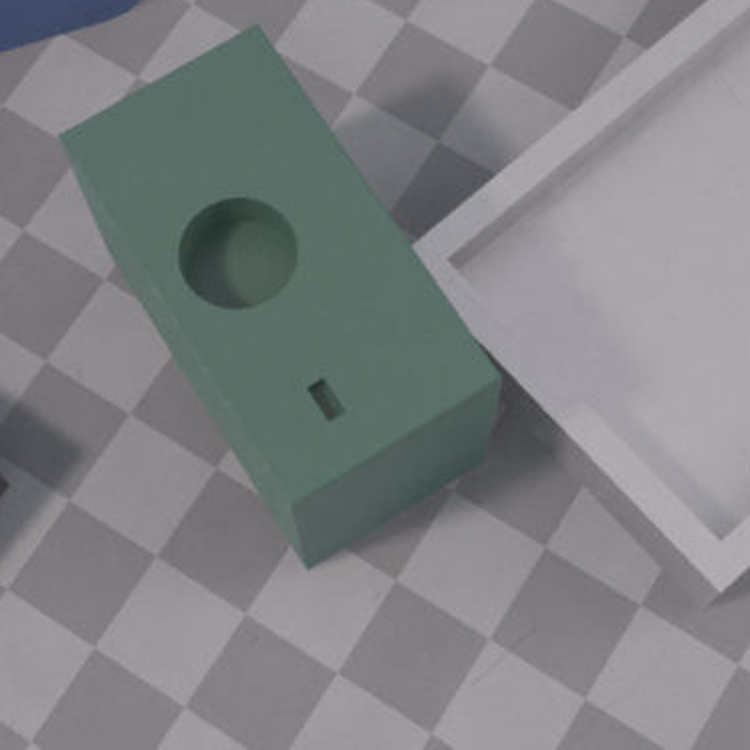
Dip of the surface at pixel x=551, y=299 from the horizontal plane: 0°
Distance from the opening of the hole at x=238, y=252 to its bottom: 12 mm
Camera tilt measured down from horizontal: 72°
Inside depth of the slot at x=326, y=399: 4 mm
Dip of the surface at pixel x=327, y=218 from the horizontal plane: 0°
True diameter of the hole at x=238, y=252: 25 mm
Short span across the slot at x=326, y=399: 4 mm
